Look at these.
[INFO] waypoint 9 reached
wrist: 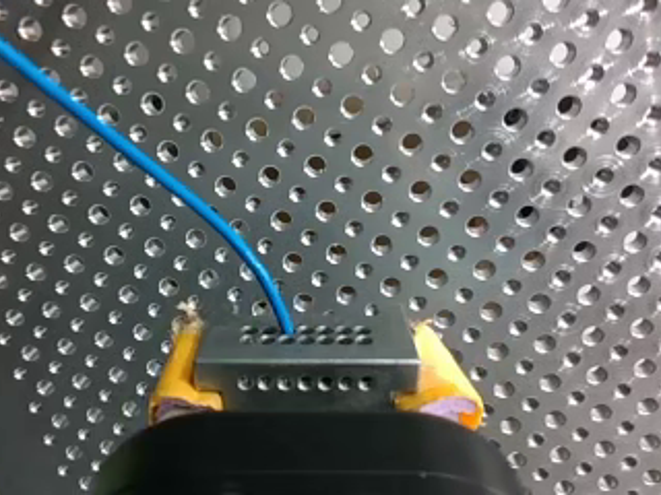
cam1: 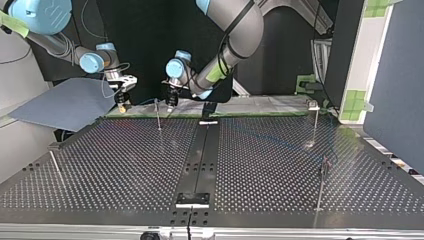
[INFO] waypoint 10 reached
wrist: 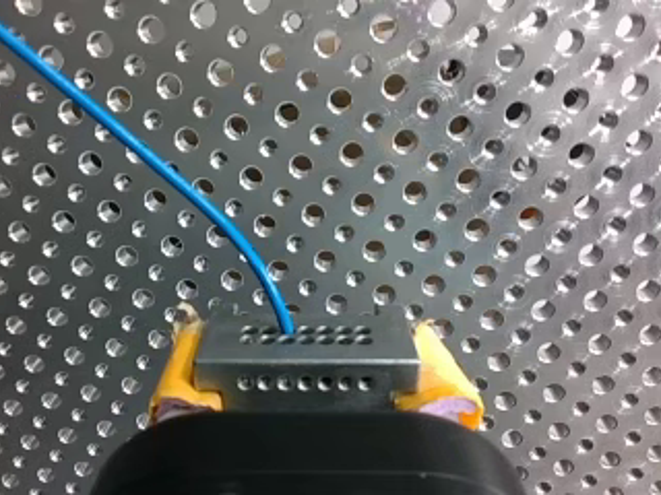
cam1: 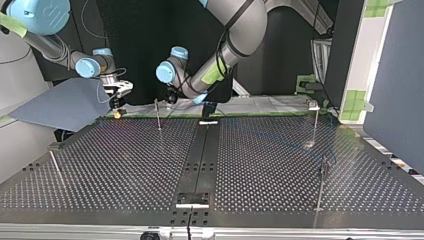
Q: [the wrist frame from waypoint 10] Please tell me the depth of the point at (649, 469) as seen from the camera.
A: The camera is separated from the point at (649, 469) by 27.8 centimetres.
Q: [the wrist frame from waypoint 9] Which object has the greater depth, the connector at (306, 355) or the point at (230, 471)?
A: Between the point at (230, 471) and the connector at (306, 355), the one that lies farther from the camera is the connector at (306, 355).
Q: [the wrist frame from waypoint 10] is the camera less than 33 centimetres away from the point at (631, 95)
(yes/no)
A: yes
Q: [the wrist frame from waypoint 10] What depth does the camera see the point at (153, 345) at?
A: The depth of the point at (153, 345) is 26.5 centimetres.
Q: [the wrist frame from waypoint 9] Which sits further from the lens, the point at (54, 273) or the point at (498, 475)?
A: Given the point at (498, 475) and the point at (54, 273), the farther one from the lens is the point at (54, 273).
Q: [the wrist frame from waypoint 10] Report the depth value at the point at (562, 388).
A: The camera sees the point at (562, 388) at a depth of 26.6 centimetres.
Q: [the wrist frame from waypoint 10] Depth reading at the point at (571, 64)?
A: From the lens, the point at (571, 64) is about 22.1 centimetres away.
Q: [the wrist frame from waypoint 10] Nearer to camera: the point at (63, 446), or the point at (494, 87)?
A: Looking at the point at (63, 446) and the point at (494, 87), what sits nearer the lens is the point at (494, 87).
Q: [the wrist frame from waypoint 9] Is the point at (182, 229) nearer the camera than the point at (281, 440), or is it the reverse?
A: When the point at (182, 229) and the point at (281, 440) are compared by distance to the camera, the closer is the point at (281, 440).
